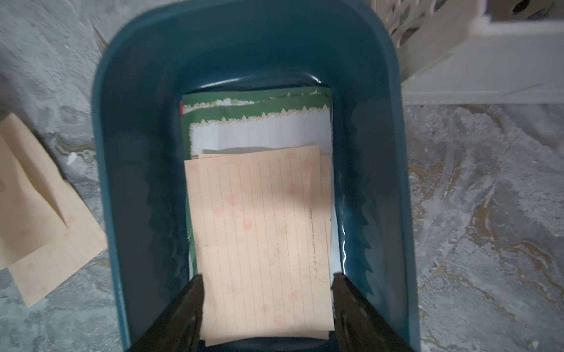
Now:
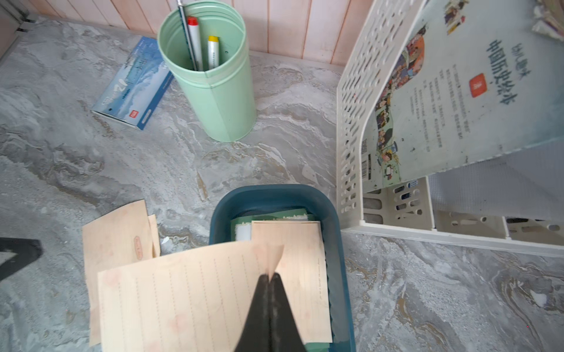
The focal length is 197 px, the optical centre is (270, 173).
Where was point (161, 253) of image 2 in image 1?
[68, 179]
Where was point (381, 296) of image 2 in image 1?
[446, 208]
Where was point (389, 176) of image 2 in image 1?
out of view
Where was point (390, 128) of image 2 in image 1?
out of view
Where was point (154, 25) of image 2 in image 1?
out of view
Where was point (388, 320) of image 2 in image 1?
[455, 242]
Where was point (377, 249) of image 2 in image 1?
[448, 129]
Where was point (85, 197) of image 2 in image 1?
out of view
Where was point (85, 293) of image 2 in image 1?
out of view
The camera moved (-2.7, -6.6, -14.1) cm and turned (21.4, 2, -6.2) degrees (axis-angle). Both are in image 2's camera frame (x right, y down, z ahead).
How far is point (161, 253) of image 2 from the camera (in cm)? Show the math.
In image 1: (68, 179)
Lens distortion: small
Corrected for the turn = (68, 179) rotated by (-21.4, -2, 6.2) degrees = (36, 233)
Parallax in x = 36 - 161 = -125 px
Pixels from centre = 36 - 270 = -234 px
Depth = (focal length · move right - pixels from centre · move ahead) / parallax = (197 · (-2.7) - (-234) · (-14.1)) / (-125) = (-531.9 - 3299.4) / (-125) = -3831.3 / (-125) = 30.7 cm
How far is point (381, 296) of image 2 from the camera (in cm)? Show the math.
In image 1: (446, 208)
Lens distortion: small, but non-square pixels can throw off triangulation
Estimated depth ≈ 28.6 cm
